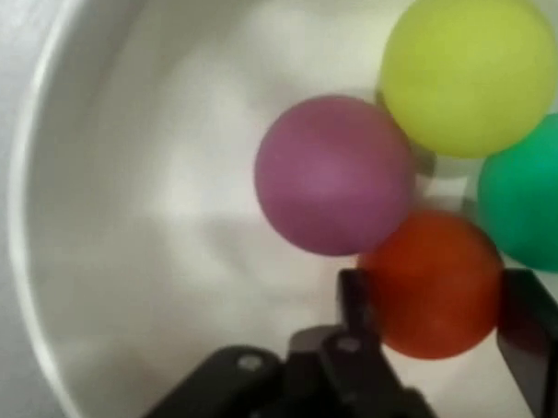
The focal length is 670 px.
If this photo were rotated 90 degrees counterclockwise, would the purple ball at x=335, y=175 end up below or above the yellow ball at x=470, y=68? below
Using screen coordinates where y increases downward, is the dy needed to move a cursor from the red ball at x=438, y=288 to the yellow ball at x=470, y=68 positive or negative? negative
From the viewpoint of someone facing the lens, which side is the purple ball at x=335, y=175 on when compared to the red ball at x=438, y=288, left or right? right
